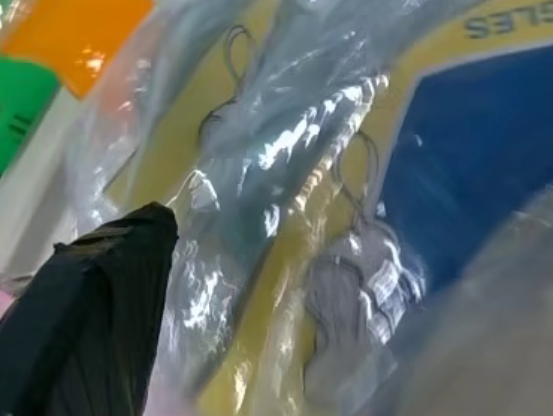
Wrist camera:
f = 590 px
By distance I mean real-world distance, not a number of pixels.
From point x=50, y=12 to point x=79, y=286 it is twenty-one centimetres.
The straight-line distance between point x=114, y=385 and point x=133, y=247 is two centimetres.
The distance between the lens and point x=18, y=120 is sixty centimetres.
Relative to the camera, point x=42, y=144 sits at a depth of fifty-four centimetres.
